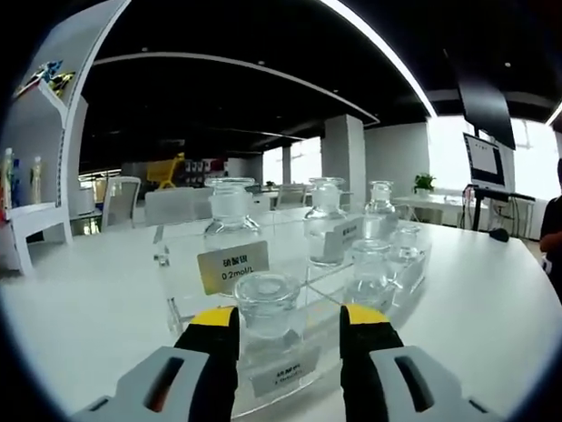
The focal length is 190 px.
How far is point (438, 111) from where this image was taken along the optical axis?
294.3cm

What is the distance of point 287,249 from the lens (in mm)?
153

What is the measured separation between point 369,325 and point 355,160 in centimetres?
454.8

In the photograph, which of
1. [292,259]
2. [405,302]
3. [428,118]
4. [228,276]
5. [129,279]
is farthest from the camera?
[428,118]

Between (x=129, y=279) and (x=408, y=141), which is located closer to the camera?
(x=129, y=279)

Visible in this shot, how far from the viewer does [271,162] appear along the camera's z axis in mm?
6112

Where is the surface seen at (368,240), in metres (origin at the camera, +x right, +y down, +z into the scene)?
(0.085, 0.029, 0.173)

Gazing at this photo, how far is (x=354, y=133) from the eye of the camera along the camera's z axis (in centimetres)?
405.8

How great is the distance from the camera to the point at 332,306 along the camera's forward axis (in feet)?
0.45

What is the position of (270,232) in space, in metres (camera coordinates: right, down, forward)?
(-0.008, 0.016, 0.143)

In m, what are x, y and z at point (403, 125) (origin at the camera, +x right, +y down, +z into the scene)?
(3.186, -2.279, 3.925)

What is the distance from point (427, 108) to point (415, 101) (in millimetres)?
478

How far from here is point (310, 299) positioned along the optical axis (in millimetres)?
139

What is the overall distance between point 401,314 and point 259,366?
0.603ft

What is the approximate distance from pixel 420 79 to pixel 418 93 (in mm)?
325

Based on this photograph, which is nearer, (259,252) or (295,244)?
(259,252)

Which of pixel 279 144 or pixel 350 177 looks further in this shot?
pixel 279 144

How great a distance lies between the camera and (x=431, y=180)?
214.3 cm

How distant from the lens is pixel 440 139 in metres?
3.14

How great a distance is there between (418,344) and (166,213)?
0.99 meters

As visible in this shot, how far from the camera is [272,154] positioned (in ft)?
20.04

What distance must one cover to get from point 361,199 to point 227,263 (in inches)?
183.45

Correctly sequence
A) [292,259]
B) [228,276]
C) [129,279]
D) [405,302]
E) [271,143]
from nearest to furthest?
[228,276] → [292,259] → [405,302] → [129,279] → [271,143]
